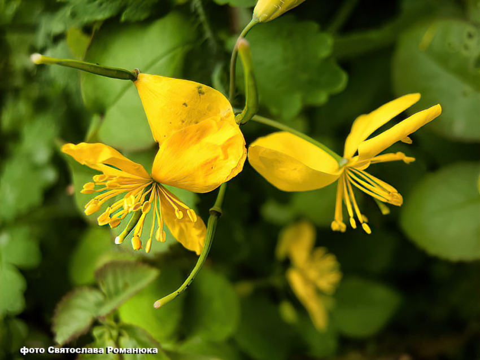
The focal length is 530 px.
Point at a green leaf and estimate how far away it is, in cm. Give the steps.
Position in the image: (131, 55)
Edge pixels: (101, 141), (170, 12)
Apparent size = √((170 - 101)² + (141 - 12)²) = 146 px
Actual size ≈ 2.0 cm
Depth = focal length × actual size / apparent size = 530 × 2.0 / 146 = 7.3 cm
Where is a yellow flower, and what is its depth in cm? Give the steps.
Position in the image: (324, 168)
Edge pixels: (265, 178), (440, 112)
Apparent size = √((440 - 265)² + (178 - 112)²) = 187 px
Actual size ≈ 2.3 cm
Depth = focal length × actual size / apparent size = 530 × 2.3 / 187 = 6.5 cm
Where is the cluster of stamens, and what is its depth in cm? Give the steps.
Position in the image: (133, 205)
Edge pixels: (81, 191), (195, 220)
Apparent size = √((195 - 81)² + (220 - 191)²) = 118 px
Actual size ≈ 1.4 cm
Depth = focal length × actual size / apparent size = 530 × 1.4 / 118 = 6.3 cm
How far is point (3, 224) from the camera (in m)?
0.094
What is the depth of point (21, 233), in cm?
9.1
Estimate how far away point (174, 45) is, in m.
0.074
